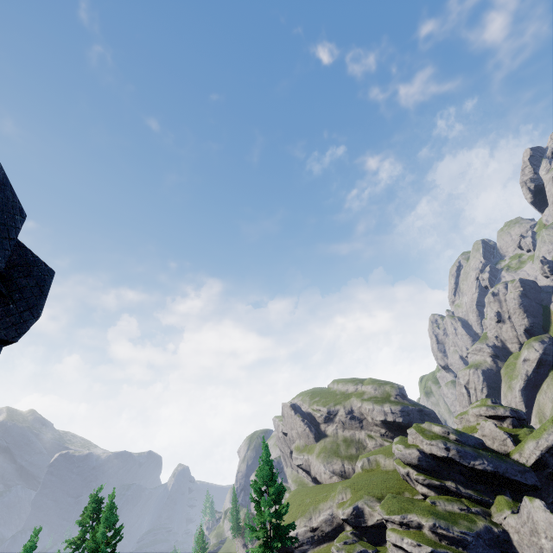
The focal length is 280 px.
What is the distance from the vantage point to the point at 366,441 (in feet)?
225

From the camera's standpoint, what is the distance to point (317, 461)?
67812 mm

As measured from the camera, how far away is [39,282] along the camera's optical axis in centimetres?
611

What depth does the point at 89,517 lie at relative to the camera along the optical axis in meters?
32.2

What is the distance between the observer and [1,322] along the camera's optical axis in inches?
208

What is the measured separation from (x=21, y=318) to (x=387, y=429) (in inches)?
3160

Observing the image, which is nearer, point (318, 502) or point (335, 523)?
point (335, 523)

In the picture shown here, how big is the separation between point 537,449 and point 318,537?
37.5 m

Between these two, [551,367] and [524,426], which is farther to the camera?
[551,367]

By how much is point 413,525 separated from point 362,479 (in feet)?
51.9

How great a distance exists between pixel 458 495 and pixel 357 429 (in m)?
31.7

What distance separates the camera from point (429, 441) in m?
44.7

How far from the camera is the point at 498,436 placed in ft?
152

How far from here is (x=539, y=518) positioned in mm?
33781

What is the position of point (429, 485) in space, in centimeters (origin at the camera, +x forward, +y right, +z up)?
(4334, 2391, -3271)

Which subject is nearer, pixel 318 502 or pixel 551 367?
pixel 318 502

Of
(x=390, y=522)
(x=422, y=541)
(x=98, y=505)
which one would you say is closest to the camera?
(x=98, y=505)

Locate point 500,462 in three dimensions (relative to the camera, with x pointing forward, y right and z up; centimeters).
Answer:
(4119, 3340, -2774)

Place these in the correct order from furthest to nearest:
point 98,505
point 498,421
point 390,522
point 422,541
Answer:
point 498,421
point 390,522
point 422,541
point 98,505

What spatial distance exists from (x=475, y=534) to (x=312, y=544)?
2641 centimetres

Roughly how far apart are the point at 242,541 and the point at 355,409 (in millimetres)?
45556

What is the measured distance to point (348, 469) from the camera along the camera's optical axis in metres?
63.5

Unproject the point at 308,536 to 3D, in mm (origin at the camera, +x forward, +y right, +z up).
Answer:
(48406, 5521, -45456)
